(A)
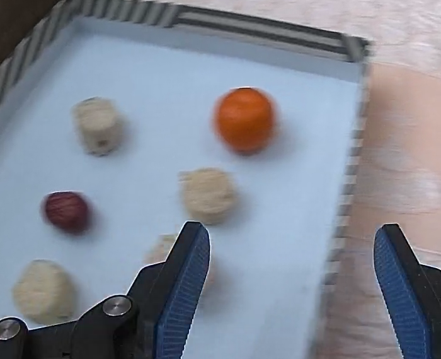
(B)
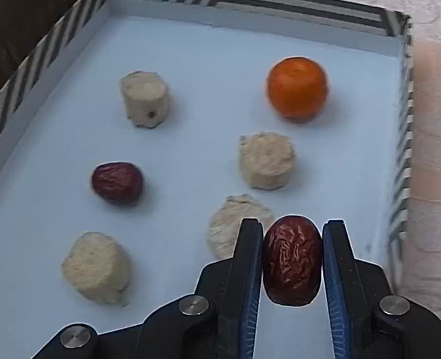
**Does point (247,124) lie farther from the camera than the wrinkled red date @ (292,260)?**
Yep

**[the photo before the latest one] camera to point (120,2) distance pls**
247mm

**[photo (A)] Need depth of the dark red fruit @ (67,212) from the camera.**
186mm

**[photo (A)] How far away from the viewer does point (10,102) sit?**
236mm

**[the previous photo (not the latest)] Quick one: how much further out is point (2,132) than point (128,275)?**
52mm

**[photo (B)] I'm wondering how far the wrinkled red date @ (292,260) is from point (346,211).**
81mm

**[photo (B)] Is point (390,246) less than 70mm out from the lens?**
Nope

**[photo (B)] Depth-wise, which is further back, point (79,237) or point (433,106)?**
Point (433,106)

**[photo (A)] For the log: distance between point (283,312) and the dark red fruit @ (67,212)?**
115mm

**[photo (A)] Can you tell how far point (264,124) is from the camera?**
196mm

